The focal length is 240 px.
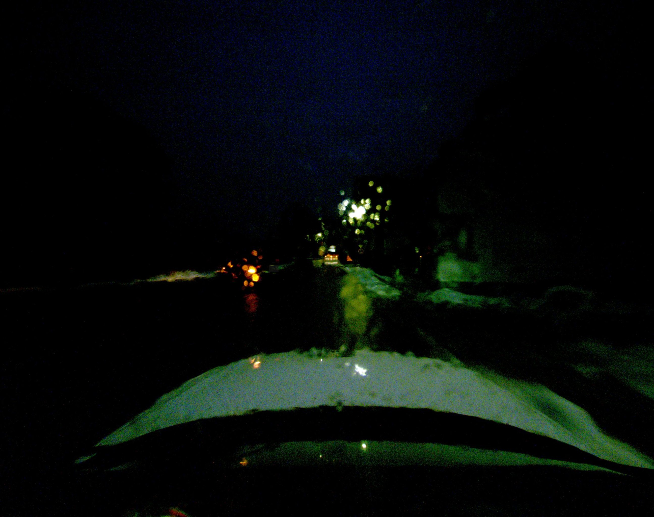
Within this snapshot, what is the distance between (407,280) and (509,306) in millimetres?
7399

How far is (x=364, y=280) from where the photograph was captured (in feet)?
48.5

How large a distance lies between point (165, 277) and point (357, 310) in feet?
73.2

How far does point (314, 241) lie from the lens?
38506mm

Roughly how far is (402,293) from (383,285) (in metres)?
1.79

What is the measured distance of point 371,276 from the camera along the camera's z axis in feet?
55.4

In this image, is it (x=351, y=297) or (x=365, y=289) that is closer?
(x=351, y=297)

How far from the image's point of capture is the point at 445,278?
1008cm

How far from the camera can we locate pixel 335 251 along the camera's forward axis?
38.8 m

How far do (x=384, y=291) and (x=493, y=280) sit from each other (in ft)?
14.6

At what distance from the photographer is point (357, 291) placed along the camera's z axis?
1073cm

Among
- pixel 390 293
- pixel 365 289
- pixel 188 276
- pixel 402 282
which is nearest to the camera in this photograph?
pixel 390 293

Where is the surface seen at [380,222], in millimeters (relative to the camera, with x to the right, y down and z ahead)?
(6727, -4647, 33518)

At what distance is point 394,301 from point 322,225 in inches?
1214

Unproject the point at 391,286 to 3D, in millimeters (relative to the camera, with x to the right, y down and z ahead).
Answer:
(2908, 1384, 11850)

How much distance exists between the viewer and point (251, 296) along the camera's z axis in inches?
386

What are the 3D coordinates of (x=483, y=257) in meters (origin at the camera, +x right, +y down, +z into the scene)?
(6.21, 0.01, 9.98)

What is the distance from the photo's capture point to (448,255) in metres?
10.1

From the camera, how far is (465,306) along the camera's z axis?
7.58 meters

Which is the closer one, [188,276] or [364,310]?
[364,310]

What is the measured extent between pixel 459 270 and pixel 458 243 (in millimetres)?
1093

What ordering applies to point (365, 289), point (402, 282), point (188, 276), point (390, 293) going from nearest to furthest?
point (390, 293) → point (365, 289) → point (402, 282) → point (188, 276)

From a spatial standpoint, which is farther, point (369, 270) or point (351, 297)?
point (369, 270)
